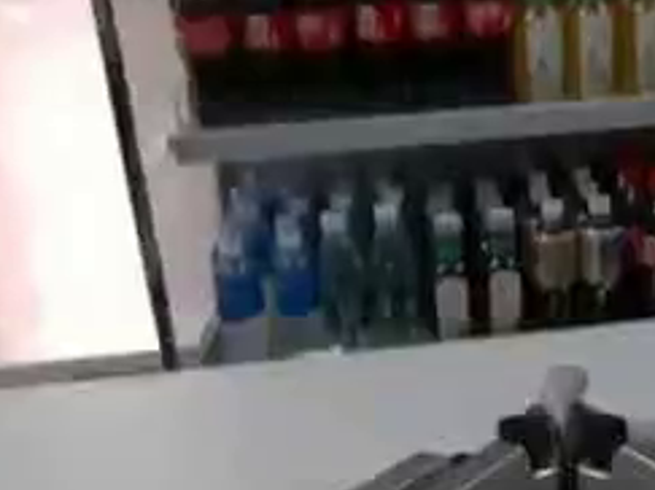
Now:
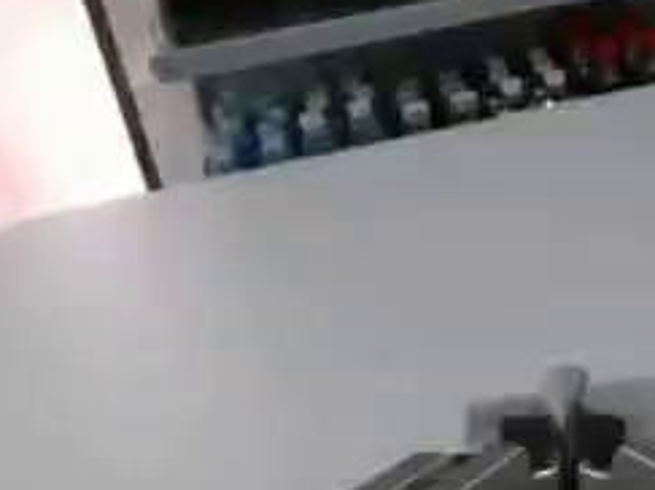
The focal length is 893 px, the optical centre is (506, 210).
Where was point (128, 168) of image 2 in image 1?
[133, 235]
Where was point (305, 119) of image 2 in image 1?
[327, 218]
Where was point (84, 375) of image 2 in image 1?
out of view
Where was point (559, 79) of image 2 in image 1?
[604, 206]
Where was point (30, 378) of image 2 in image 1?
out of view
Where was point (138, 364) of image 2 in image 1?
out of view
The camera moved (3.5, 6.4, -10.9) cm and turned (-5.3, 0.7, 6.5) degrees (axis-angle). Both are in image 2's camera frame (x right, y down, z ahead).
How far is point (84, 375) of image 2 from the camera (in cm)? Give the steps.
In image 1: out of view, so can't triangulate
Depth by eye ≈ 33.9 cm
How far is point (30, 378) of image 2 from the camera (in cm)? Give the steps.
In image 1: out of view, so can't triangulate
Depth by eye ≈ 34.4 cm
